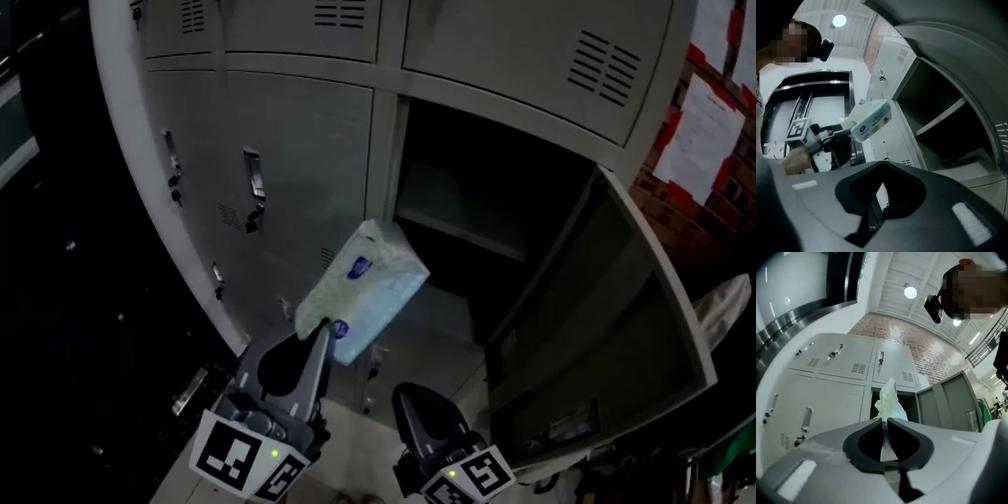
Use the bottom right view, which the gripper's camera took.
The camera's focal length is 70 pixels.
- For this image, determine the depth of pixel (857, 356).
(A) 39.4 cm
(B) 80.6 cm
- (A) 39.4 cm
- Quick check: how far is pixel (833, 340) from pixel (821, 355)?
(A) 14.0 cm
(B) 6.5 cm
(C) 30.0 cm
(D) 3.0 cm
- (A) 14.0 cm
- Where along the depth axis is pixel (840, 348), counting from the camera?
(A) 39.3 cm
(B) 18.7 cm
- (A) 39.3 cm
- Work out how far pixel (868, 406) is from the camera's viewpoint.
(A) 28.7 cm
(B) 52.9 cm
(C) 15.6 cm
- (A) 28.7 cm
